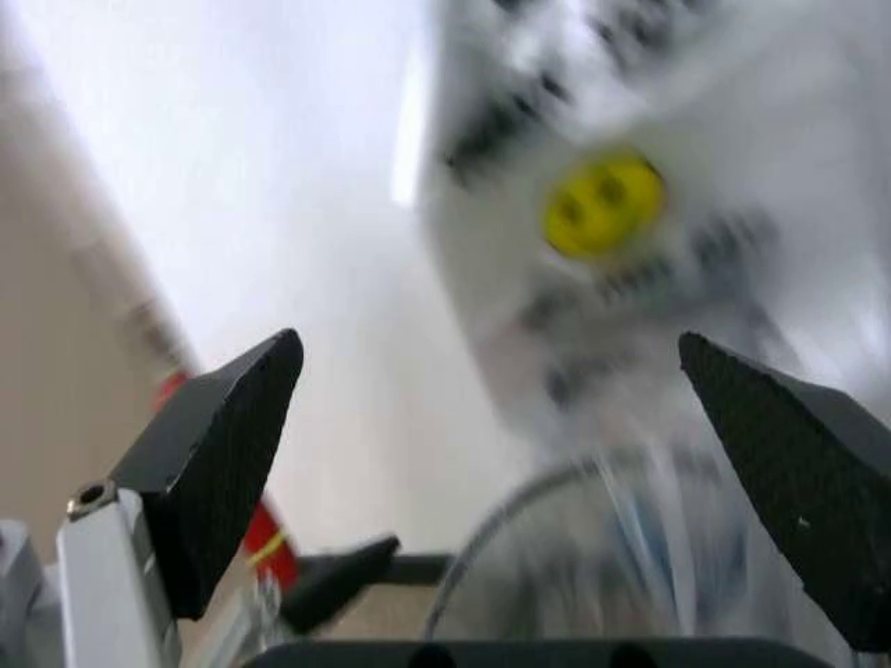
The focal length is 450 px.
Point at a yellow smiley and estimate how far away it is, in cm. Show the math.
Pixel: (607, 202)
Endpoints: (548, 239), (656, 171)
Span in pixels = sqrt((656 - 548)**2 + (239 - 171)**2) = 128 px
Real span ~ 10.0 cm
Depth = focal length * real span / span in pixels = 450 * 10.0 / 128 = 35.2 cm
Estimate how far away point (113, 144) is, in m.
0.711
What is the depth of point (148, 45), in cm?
58.9
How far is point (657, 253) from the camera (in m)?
0.359
